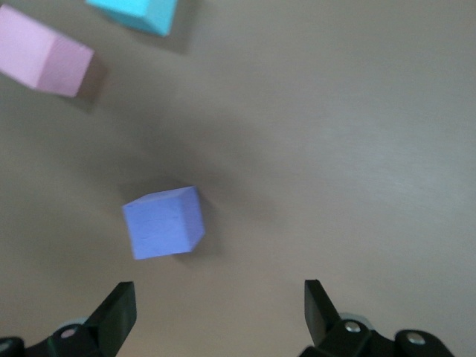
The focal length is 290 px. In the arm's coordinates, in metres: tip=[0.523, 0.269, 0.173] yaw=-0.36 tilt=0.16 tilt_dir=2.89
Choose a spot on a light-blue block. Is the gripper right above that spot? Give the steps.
Light-blue block: pixel (164, 221)
Spot straight below the gripper: (252, 211)
Offset right in the picture ~ -0.080 m
Offset up in the picture ~ 0.004 m
Picture right, in the arm's axes = (cos(yaw), sin(yaw)) = (cos(-0.36), sin(-0.36)) = (0.936, -0.352)
Picture up, in the arm's axes = (-sin(yaw), cos(yaw)) = (0.352, 0.936)
Move = offset right * picture right + offset up * picture up = -0.080 * (0.936, -0.352) + 0.004 * (0.352, 0.936) = (-0.073, 0.032) m
New position = tip + move = (0.523, 0.269) + (-0.073, 0.032) = (0.450, 0.301) m
Distance to move = sqrt((-0.073)**2 + 0.032**2) = 0.080 m
Lined up (within 0.02 m)? 0.080 >= 0.02, so no
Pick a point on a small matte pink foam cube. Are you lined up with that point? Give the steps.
Small matte pink foam cube: pixel (40, 57)
Spot straight below the gripper: (252, 211)
Offset right in the picture ~ -0.190 m
Offset up in the picture ~ 0.160 m
Picture right, in the arm's axes = (cos(yaw), sin(yaw)) = (cos(-0.36), sin(-0.36)) = (0.936, -0.352)
Picture up, in the arm's axes = (-sin(yaw), cos(yaw)) = (0.352, 0.936)
Move = offset right * picture right + offset up * picture up = -0.190 * (0.936, -0.352) + 0.160 * (0.352, 0.936) = (-0.122, 0.217) m
New position = tip + move = (0.523, 0.269) + (-0.122, 0.217) = (0.401, 0.486) m
Distance to move = sqrt((-0.122)**2 + 0.217**2) = 0.249 m
Lined up (within 0.02 m)? 0.249 >= 0.02, so no
